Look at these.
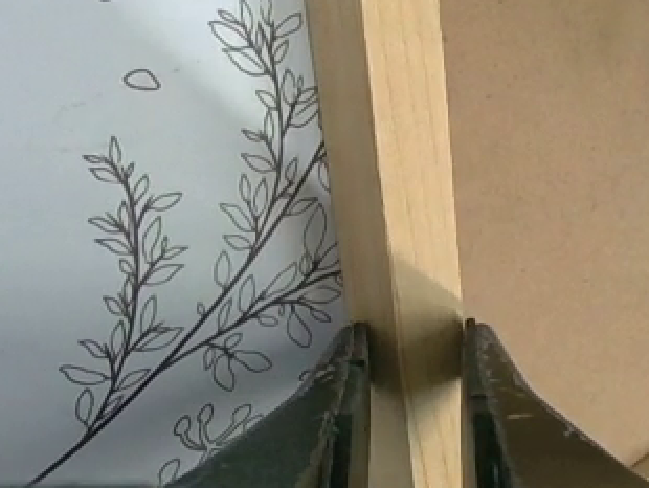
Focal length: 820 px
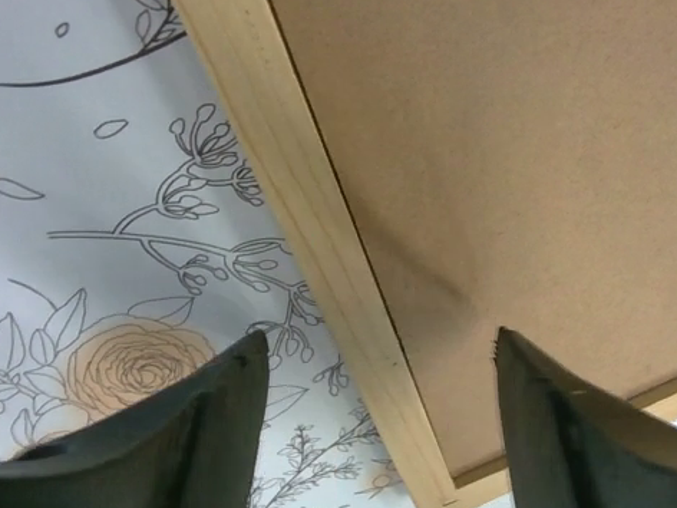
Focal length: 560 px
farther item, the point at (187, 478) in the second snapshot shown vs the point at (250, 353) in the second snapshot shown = The point at (250, 353) in the second snapshot shown
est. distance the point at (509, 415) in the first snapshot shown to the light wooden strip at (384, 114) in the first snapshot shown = 52 mm
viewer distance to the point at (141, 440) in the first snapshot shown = 134 mm
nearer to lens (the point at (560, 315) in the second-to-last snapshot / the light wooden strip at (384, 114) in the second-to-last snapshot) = The light wooden strip at (384, 114) in the second-to-last snapshot
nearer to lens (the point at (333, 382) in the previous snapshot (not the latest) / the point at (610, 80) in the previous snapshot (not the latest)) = The point at (333, 382) in the previous snapshot (not the latest)
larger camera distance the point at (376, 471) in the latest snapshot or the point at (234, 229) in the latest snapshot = The point at (376, 471) in the latest snapshot
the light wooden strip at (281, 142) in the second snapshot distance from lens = 119 mm
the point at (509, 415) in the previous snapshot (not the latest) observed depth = 97 mm
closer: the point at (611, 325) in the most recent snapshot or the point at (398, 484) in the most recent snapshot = The point at (611, 325) in the most recent snapshot
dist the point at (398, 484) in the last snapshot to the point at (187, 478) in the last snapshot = 132 mm
